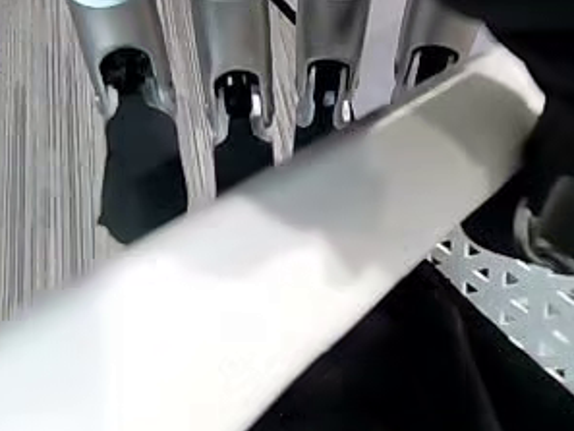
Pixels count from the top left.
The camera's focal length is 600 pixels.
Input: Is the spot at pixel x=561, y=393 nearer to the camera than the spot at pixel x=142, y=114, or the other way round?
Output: the spot at pixel x=142, y=114
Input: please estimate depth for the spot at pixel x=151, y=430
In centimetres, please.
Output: about 8.4 cm
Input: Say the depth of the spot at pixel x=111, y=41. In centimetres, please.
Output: about 11.4 cm
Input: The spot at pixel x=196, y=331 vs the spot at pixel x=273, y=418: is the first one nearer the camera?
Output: yes
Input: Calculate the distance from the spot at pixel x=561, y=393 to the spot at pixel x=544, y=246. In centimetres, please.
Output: about 9.9 cm
